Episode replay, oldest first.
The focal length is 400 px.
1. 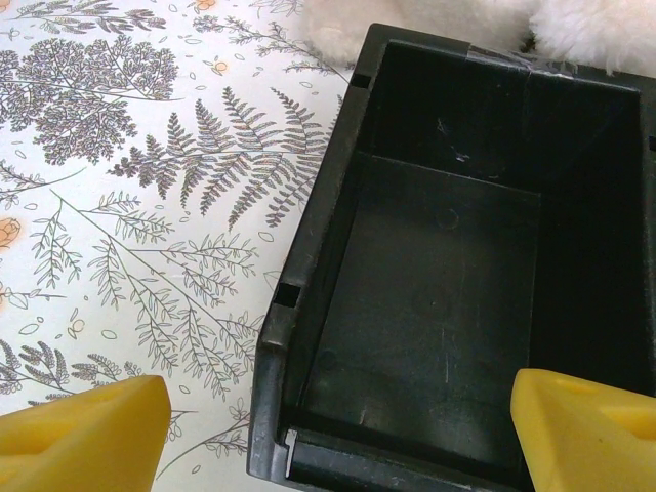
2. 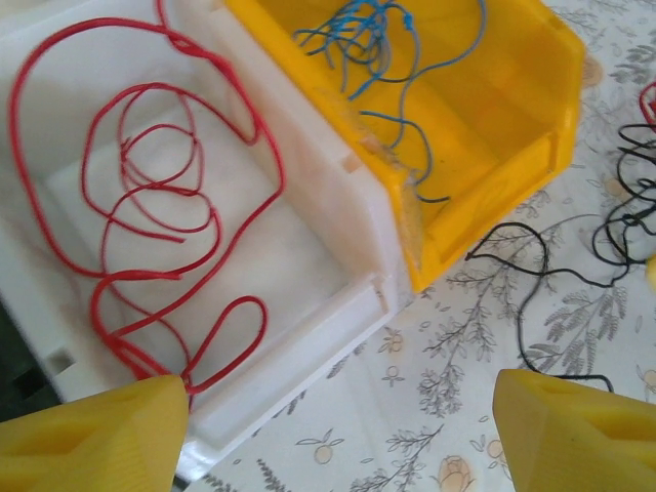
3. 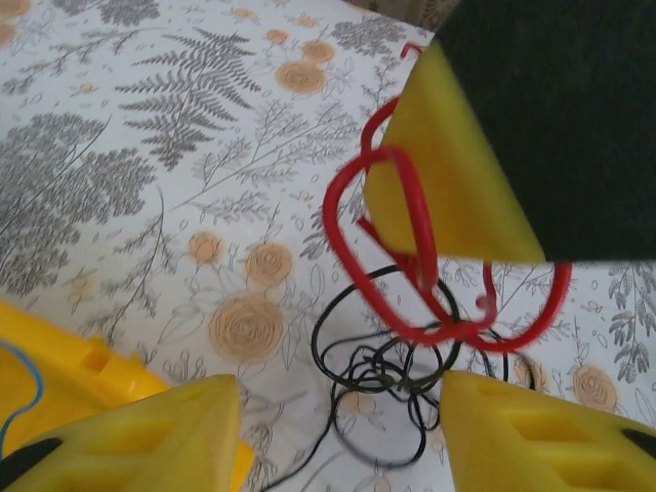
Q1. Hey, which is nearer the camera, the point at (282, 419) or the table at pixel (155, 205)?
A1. The point at (282, 419) is closer.

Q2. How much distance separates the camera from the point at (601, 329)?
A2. 24.9cm or so.

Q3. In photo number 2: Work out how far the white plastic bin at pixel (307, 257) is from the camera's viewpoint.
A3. About 21.4cm.

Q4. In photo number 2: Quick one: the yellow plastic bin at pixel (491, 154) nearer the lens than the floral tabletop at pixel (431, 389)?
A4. no

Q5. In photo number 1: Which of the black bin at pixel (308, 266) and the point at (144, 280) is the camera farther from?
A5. It would be the point at (144, 280).

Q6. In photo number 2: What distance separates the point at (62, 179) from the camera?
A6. About 20.9cm from the camera.

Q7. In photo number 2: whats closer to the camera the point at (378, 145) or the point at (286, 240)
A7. The point at (378, 145) is closest.

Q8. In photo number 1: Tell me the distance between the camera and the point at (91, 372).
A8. Maybe 18.5cm.

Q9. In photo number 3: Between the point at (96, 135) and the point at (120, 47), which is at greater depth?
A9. My answer is the point at (120, 47).

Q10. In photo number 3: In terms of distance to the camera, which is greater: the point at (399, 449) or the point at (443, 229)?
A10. The point at (399, 449) is further.

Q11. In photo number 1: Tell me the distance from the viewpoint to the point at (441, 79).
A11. 17.5cm from the camera.

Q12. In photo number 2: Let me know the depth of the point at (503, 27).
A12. I'd estimate 19.4cm.

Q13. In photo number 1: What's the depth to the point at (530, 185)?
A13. Somewhere near 21.7cm.

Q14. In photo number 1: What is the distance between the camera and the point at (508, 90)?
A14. It's about 17.1cm away.

